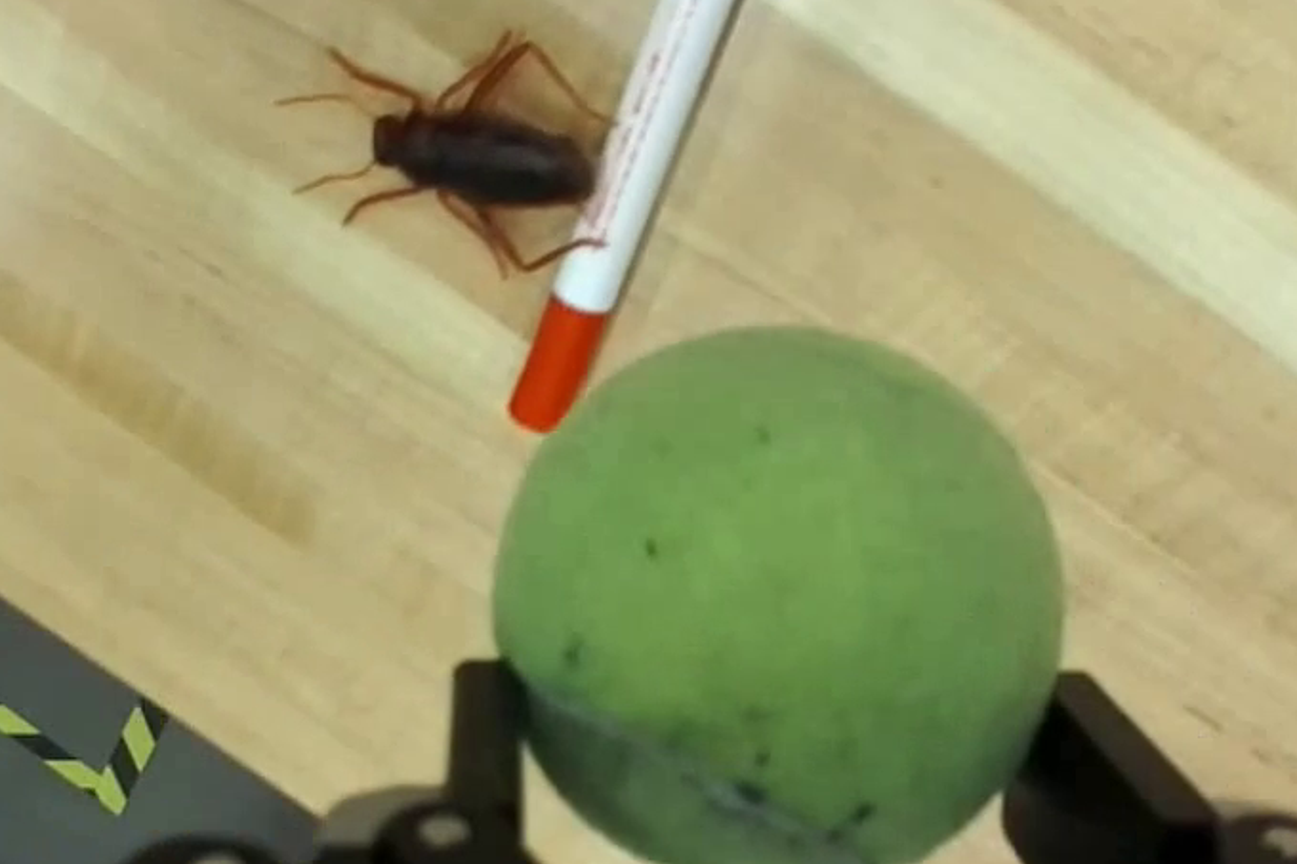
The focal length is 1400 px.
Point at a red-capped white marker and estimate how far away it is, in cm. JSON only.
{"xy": [641, 155], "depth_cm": 32.0}
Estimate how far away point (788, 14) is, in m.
0.311
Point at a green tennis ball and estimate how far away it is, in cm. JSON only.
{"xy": [777, 578], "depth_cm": 13.6}
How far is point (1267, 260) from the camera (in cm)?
30.4
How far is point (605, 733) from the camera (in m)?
0.143
